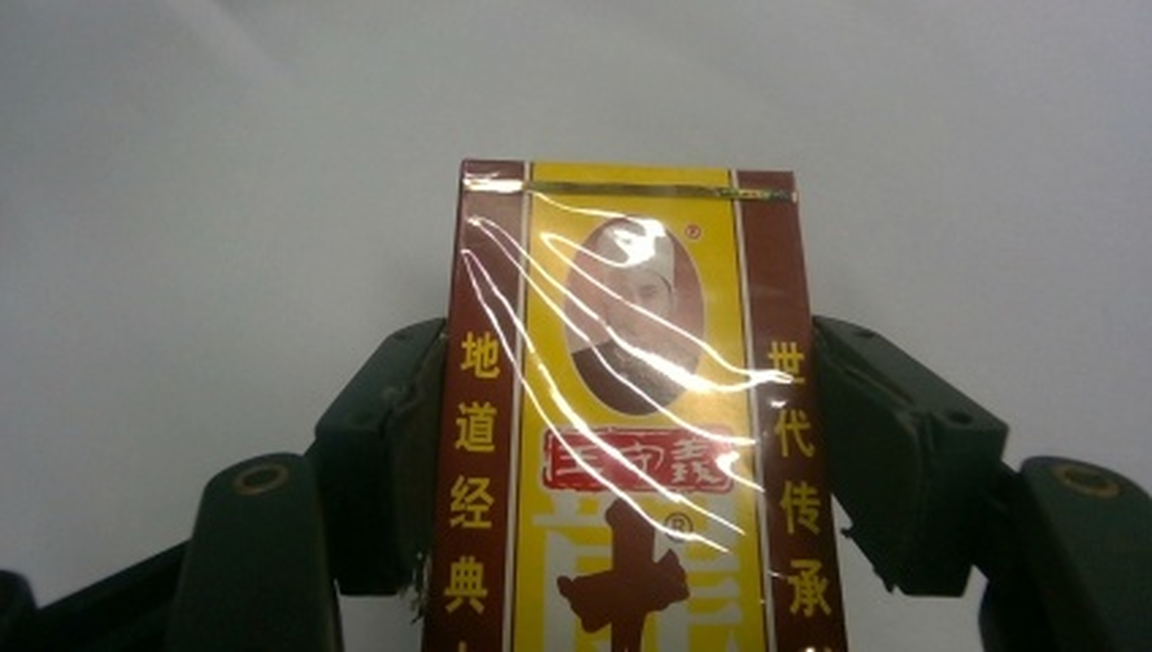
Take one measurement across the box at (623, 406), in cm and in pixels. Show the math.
Actual size ≈ 5.3 cm
Edge pixels: (444, 406), (813, 406)
Size in pixels = 813 - 444 = 369 px
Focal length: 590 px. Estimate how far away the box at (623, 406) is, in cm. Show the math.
Depth = focal length * actual size / size in pixels = 590 * 5.3 / 369 = 8.5 cm
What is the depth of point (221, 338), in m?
0.145
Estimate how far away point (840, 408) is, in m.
0.081
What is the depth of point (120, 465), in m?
0.133
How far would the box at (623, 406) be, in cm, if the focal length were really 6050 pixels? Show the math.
Depth = focal length * actual size / size in pixels = 6050 * 5.3 / 369 = 86.9 cm
